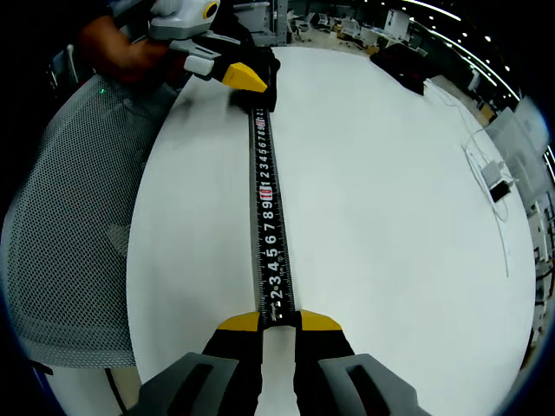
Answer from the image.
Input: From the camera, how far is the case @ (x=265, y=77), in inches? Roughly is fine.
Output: ~7 in.
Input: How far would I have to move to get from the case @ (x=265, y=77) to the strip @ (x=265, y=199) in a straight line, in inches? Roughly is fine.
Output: ~6 in.
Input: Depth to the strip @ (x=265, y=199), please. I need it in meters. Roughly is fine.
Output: ~0.14 m.
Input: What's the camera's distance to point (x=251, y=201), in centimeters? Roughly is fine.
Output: ~16 cm.
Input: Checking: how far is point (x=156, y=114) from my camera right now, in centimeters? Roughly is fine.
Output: ~22 cm.
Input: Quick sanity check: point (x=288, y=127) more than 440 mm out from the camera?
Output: Nope.
